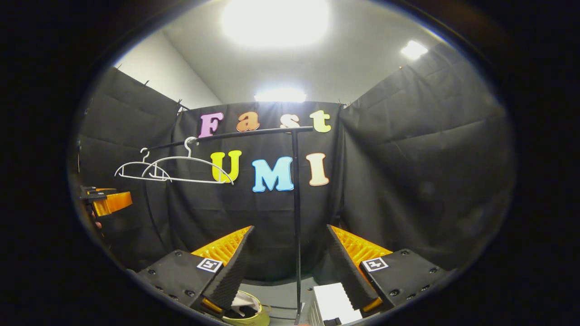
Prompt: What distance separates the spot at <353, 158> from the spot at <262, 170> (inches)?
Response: 28.7 in

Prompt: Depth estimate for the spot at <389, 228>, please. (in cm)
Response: 62.8 cm

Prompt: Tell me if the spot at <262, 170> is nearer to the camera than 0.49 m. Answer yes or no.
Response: no

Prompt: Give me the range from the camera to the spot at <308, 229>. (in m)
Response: 1.041 m

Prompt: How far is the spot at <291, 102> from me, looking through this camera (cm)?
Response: 136.4 cm

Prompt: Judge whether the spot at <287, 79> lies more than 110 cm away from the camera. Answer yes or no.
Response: yes

